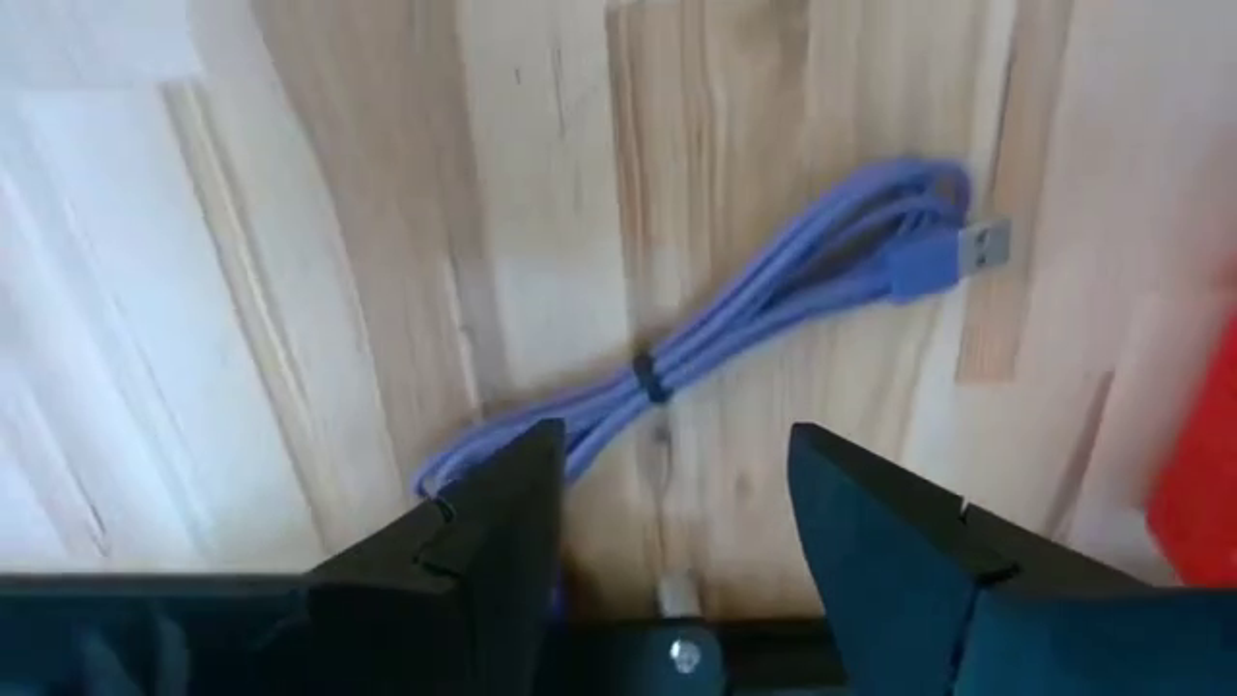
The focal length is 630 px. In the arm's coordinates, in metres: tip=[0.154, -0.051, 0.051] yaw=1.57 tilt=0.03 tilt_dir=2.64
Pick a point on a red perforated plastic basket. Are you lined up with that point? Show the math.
Red perforated plastic basket: at (1191, 511)
Going straight down, the gripper lands at: (658, 353)
Offset right in the picture ~ 0.150 m
Offset up in the picture ~ -0.046 m
Picture right, in the arm's axes = (cos(yaw), sin(yaw)) = (cos(1.57), sin(1.57)) = (0.001, 1.000)
Picture up, in the arm's axes = (-sin(yaw), cos(yaw)) = (-1.000, 0.001)
Move = offset right * picture right + offset up * picture up = 0.150 * (0.001, 1.000) + (-0.046) * (-1.000, 0.001) = (0.046, 0.150) m
Goal = tip + move = (0.154, -0.051) + (0.046, 0.150) = (0.200, 0.099) m
Distance to move = sqrt(0.046**2 + 0.150**2) = 0.157 m
Lined up (within 0.02 m)? 0.157 >= 0.02, so no
